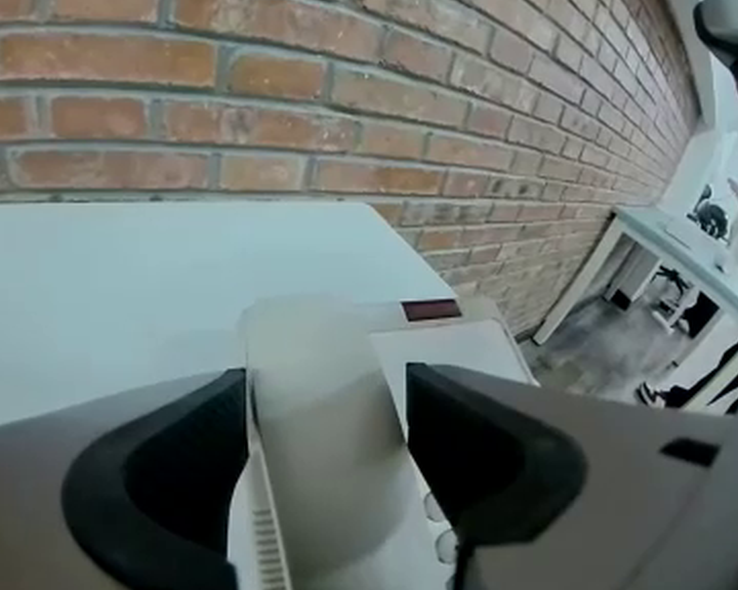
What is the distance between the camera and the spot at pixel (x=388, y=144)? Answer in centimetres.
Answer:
about 39.1 cm
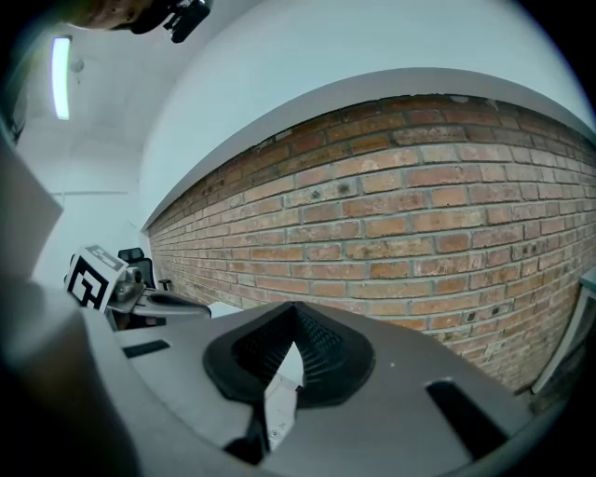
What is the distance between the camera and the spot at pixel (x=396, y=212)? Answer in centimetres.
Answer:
about 31.5 cm
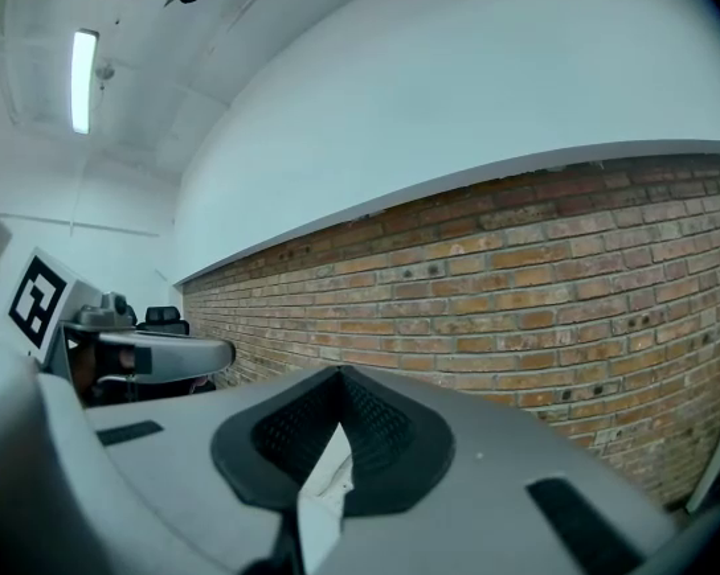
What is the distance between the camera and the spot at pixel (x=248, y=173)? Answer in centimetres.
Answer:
about 95.3 cm
